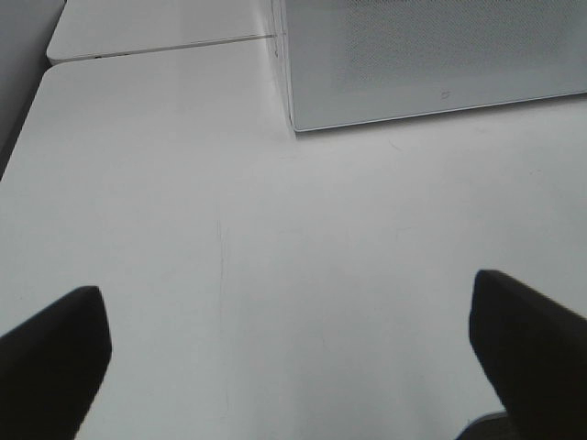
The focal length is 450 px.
true distance the point at (136, 249) to the point at (266, 166): 16.9 cm.
the point at (182, 374) z-depth: 37.2 cm.
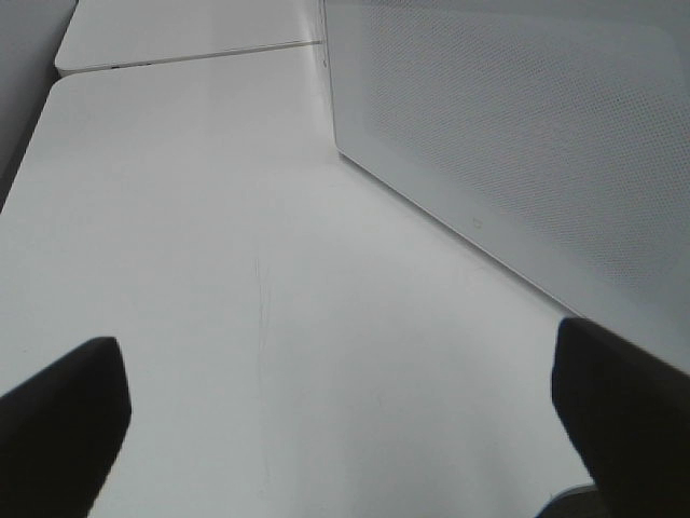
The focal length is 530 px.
true distance the point at (485, 421) to the point at (240, 190): 31.4 cm.
the point at (629, 457) z-depth: 9.5 cm.
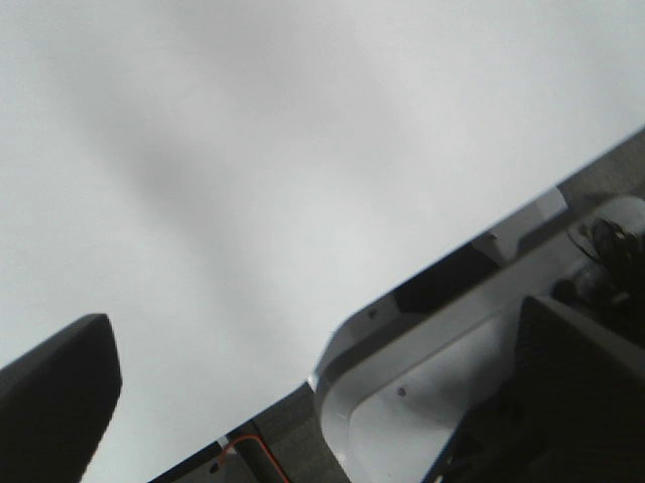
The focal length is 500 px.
true distance the point at (38, 77) to the point at (32, 228): 8.7 cm.
the point at (488, 28) z-depth: 32.3 cm.
